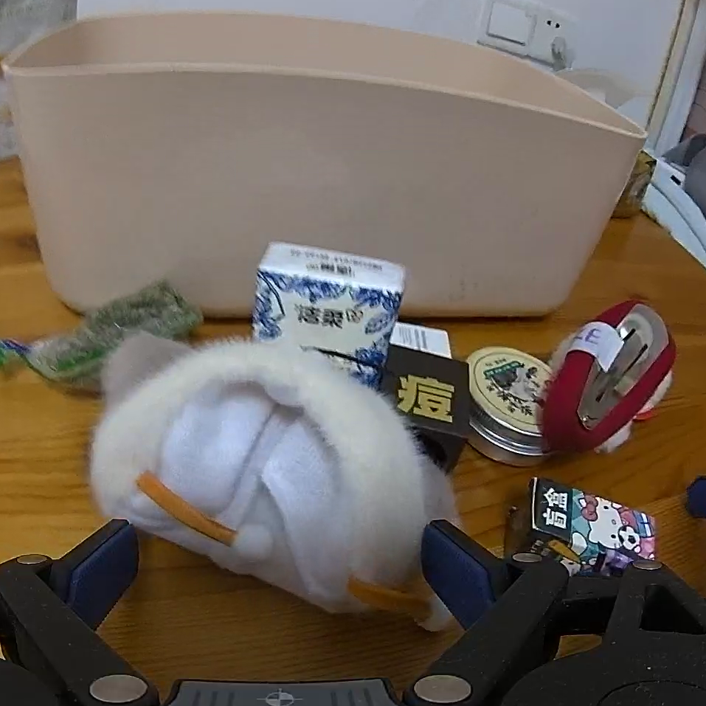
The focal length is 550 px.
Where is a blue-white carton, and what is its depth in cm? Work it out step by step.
Pixel: (327, 304)
Opposite edges: (255, 290), (394, 328)
Size in the image = √((394 − 255)² + (328 − 290)²) = 144 px
True size ≈ 4.8 cm
Depth = focal length × true size ÷ size in the image = 550 × 4.8 ÷ 144 = 18.3 cm
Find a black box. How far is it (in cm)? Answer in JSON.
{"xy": [420, 394], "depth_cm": 18.7}
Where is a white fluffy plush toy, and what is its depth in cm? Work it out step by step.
Pixel: (261, 459)
Opposite edges: (245, 575), (332, 363)
Size in the image = √((332 − 245)² + (575 − 363)²) = 229 px
True size ≈ 6.4 cm
Depth = focal length × true size ÷ size in the image = 550 × 6.4 ÷ 229 = 15.4 cm
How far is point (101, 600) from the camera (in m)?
0.114
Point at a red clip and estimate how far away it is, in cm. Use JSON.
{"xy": [608, 378], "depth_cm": 19.8}
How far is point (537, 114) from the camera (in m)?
0.175
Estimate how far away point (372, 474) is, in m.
0.138
